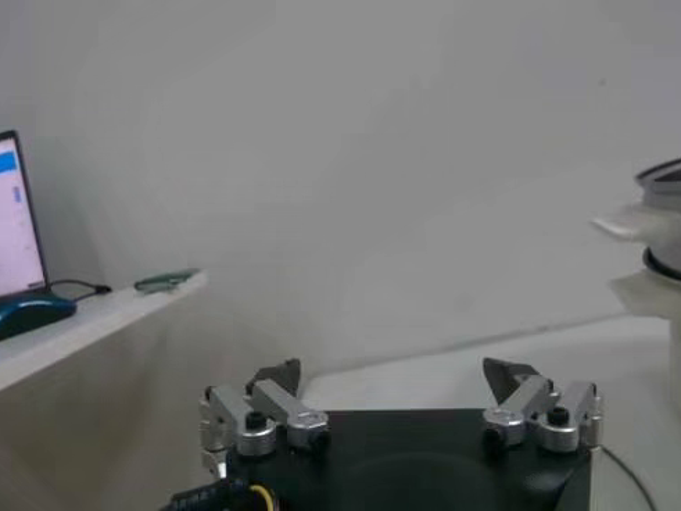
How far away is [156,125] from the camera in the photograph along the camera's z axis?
2.335 feet

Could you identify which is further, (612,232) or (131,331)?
(131,331)

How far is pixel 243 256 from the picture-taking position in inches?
28.36

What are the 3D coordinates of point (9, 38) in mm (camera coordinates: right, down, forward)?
(-509, -333, 732)

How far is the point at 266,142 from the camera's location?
2.246ft

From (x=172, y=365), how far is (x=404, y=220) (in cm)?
45.3

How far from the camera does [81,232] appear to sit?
76.4 cm

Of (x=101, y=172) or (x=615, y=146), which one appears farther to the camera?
(x=101, y=172)

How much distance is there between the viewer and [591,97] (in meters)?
0.592

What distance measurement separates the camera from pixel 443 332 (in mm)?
684

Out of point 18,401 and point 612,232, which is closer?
point 612,232

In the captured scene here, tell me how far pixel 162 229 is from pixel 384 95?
401mm

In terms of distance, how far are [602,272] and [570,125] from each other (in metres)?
0.213

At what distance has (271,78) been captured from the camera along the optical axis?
668 mm

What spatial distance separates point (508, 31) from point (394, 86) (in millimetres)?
167

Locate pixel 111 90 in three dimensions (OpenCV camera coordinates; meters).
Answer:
(-0.348, -0.250, 0.716)

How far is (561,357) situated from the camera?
1.829ft

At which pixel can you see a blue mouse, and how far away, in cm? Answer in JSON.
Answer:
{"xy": [3, 318], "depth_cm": 45.7}
